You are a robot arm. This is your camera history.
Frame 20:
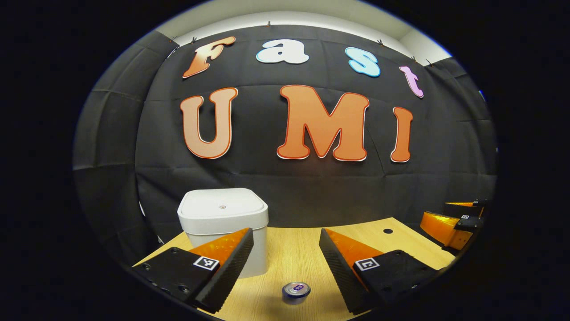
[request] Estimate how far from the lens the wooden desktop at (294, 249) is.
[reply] That's 0.489 m.
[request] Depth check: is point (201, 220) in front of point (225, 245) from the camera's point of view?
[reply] no
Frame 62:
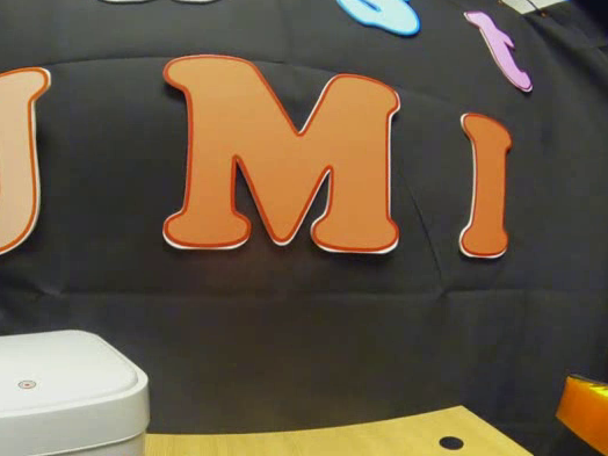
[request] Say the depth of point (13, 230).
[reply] Approximately 0.406 m.
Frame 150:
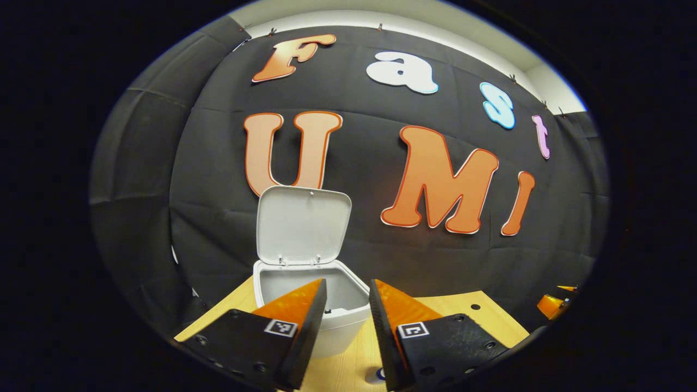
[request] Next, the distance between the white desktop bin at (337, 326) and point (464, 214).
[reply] 0.497 m
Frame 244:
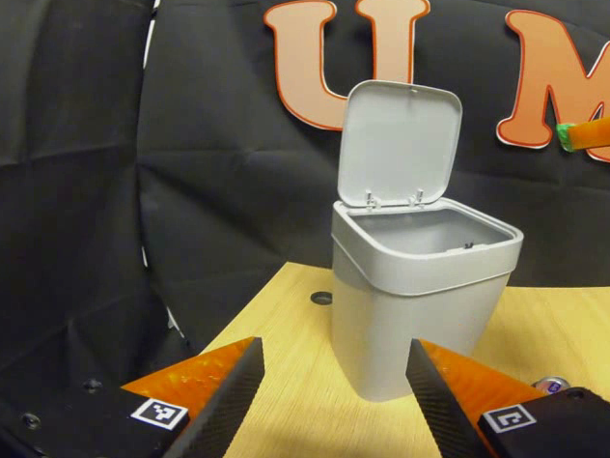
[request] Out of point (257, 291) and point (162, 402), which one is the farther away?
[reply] I think point (257, 291).
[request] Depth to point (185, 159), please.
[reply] It's 0.639 m away.
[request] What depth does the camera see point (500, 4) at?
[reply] About 0.342 m from the camera.
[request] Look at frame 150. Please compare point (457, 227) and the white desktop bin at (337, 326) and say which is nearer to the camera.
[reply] Should be the white desktop bin at (337, 326).
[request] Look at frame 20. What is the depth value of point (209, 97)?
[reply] Around 0.472 m.
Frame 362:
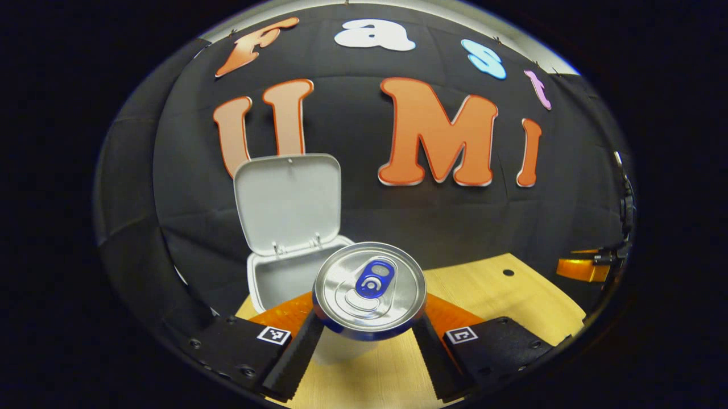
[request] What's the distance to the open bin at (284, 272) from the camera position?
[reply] Approximately 0.347 m.
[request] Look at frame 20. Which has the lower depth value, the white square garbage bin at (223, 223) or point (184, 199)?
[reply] It's the white square garbage bin at (223, 223).
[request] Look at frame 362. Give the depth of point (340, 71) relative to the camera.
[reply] I'd say 0.333 m.
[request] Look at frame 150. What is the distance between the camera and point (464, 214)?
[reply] That's 0.470 m.
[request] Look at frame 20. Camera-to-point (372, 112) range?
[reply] It's about 0.494 m away.
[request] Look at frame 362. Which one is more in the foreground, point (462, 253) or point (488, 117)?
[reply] That would be point (488, 117).
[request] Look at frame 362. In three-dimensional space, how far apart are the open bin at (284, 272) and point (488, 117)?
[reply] My estimate is 0.713 m.
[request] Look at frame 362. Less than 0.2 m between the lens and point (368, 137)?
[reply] no
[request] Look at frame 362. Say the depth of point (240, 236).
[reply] Point (240, 236) sits about 0.492 m away.
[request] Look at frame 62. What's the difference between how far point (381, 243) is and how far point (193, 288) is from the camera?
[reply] That's about 0.088 m.
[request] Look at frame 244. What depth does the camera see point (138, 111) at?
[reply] That's 0.598 m.
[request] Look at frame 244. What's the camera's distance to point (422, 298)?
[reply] Estimated at 0.308 m.
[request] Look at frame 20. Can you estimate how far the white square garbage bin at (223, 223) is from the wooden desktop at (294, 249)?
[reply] They're about 0.386 m apart.
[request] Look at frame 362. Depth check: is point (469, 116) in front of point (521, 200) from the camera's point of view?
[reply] yes
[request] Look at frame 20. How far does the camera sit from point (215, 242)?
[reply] Somewhere near 0.100 m.
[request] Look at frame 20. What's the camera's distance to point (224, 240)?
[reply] The depth is 0.108 m.
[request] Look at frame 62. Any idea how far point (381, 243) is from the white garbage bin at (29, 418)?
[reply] That's roughly 0.542 m.
